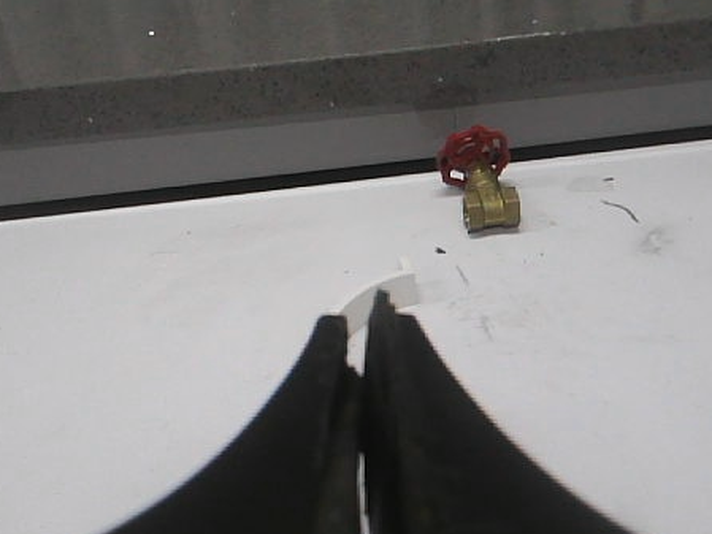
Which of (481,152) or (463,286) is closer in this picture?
(463,286)

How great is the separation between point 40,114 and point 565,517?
21.10 inches

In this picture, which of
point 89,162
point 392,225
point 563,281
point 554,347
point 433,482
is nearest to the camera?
point 433,482

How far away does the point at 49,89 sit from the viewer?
52.5 cm

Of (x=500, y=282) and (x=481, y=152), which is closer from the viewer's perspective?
(x=500, y=282)

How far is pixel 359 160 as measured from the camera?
58.0 cm

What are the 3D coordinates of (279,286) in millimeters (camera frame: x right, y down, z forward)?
(-45, 11, 466)

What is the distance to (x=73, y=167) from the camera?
56.4cm

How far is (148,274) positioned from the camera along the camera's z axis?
1.607 ft

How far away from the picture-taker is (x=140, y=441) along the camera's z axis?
0.366 meters

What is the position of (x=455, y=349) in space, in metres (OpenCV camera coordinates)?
(0.051, 0.042, 0.402)

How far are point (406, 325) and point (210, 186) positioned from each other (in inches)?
19.09

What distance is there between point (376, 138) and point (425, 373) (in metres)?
0.480

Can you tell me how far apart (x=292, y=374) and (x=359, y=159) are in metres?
0.483

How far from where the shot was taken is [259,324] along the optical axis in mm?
435

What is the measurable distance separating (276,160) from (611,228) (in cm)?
24.3

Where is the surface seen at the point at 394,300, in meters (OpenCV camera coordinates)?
(0.022, 0.019, 0.442)

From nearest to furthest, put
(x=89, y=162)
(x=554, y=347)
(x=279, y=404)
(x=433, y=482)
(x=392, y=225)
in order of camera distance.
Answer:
1. (x=433, y=482)
2. (x=279, y=404)
3. (x=554, y=347)
4. (x=392, y=225)
5. (x=89, y=162)

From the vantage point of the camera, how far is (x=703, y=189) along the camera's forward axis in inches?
20.41

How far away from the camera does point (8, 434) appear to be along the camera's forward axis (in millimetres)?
378

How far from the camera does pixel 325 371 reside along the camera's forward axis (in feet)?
0.348

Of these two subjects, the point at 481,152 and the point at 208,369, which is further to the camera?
the point at 481,152

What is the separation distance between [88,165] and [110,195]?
28 millimetres
